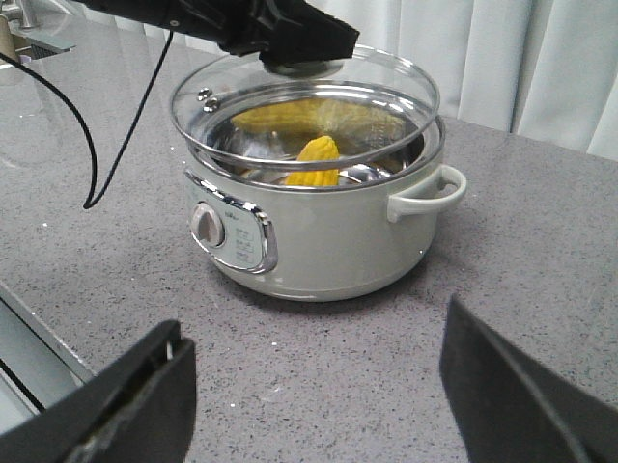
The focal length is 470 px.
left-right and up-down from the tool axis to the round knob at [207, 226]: Left 89 millimeters and down 75 millimeters
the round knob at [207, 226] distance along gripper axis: 277 millimeters
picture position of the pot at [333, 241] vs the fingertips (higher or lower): Higher
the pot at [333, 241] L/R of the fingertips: Right
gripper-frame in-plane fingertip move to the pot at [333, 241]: Right 17 millimeters and down 76 millimeters
